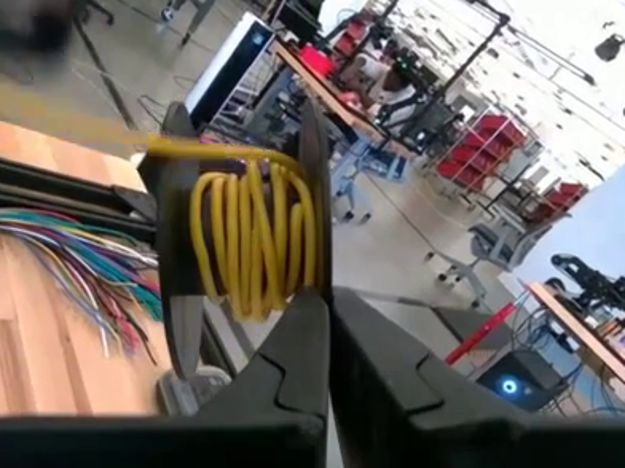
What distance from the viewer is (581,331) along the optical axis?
2596mm

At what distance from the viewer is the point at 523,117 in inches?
187.13

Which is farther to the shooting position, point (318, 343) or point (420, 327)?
point (420, 327)

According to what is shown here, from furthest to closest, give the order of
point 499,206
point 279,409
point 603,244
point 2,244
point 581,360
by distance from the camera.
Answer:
point 499,206 → point 603,244 → point 581,360 → point 2,244 → point 279,409

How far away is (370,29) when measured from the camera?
11.806ft

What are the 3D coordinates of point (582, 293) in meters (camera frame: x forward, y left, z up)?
(3.026, -1.518, -0.335)

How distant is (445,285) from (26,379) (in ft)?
13.846

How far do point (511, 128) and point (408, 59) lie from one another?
6.071 feet

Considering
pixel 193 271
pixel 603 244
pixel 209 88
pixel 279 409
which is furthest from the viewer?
pixel 603 244

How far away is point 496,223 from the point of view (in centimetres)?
473.0

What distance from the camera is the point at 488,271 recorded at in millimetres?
4497

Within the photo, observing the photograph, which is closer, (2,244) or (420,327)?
(2,244)

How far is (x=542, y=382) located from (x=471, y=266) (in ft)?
6.983

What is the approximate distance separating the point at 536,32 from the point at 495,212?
5.277 feet

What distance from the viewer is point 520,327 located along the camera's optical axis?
3058 millimetres

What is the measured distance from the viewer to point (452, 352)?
3045 millimetres

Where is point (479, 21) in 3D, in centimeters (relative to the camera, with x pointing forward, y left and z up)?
(376.8, -119.4, 153.6)

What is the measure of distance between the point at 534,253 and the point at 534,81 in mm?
1562

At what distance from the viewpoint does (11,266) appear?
1.491 ft

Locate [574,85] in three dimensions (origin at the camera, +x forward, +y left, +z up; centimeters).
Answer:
(461.7, -227.3, 130.1)

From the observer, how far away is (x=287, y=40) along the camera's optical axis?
361.2 cm

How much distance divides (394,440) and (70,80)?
3070mm

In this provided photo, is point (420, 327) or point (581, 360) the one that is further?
point (420, 327)
